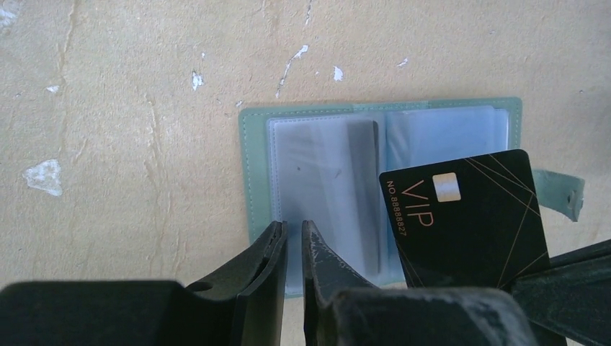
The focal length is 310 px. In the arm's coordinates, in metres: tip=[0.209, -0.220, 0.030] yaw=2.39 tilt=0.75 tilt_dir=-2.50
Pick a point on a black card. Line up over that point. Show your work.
Black card: pixel (463, 205)
Spot straight below the gripper: (289, 218)
Error right in the picture: about 0.059 m
Error up in the picture: about 0.017 m
Picture right, in the arm's axes = (cos(yaw), sin(yaw)) = (cos(2.39), sin(2.39)) = (-0.731, 0.683)
Picture up, in the arm's axes = (-sin(yaw), cos(yaw)) = (-0.683, -0.731)
Move = error right * picture right + error up * picture up = 0.059 * (-0.731, 0.683) + 0.017 * (-0.683, -0.731) = (-0.055, 0.028) m
Goal = tip + move = (0.209, -0.220) + (-0.055, 0.028) = (0.154, -0.192) m
Distance to move = sqrt((-0.055)^2 + 0.028^2) = 0.062 m
Lined up before the move (within 0.02 m)? 0.062 >= 0.02, so no
